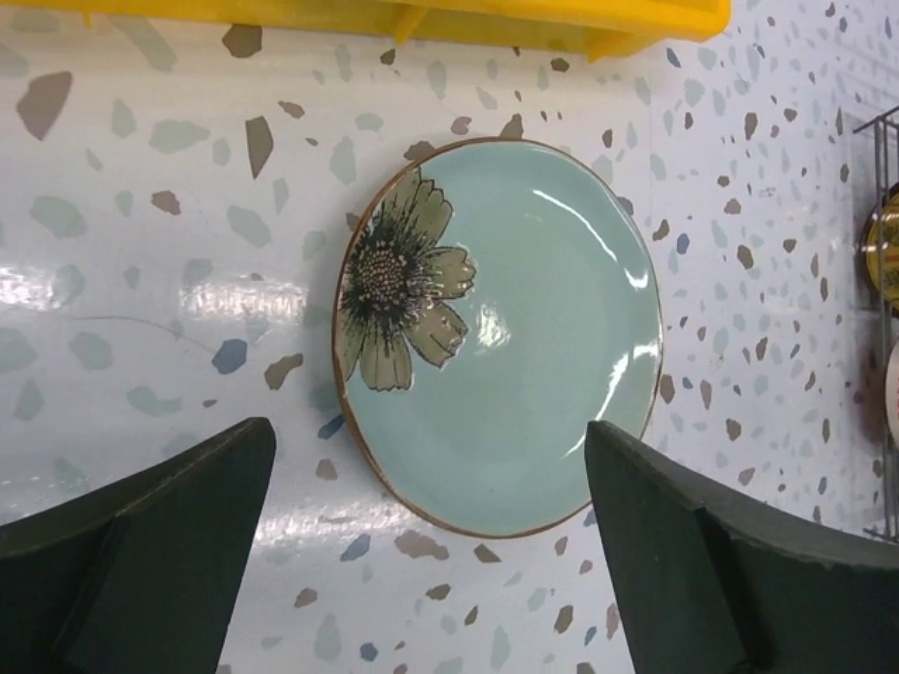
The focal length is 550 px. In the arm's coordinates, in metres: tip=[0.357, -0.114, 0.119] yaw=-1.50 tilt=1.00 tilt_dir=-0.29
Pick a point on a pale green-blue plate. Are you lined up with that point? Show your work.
Pale green-blue plate: at (497, 316)
Going straight down, the gripper lands at: (317, 409)
Error right in the image ≈ 0.095 m
Error up in the image ≈ 0.046 m
Image right, in the arm's axes = (cos(yaw), sin(yaw)) = (cos(-1.50), sin(-1.50)) = (0.071, -0.997)
Image up, in the arm's axes = (-sin(yaw), cos(yaw)) = (0.997, 0.071)
Move = error right × image right + error up × image up = 0.095 × (0.071, -0.997) + 0.046 × (0.997, 0.071) = (0.053, -0.091) m
New position = tip + move = (0.357, -0.114) + (0.053, -0.091) = (0.410, -0.205) m
Distance to move = √(0.053² + (-0.091)²) = 0.105 m
Lined up (within 0.02 m)? 0.105 ≥ 0.02, so no
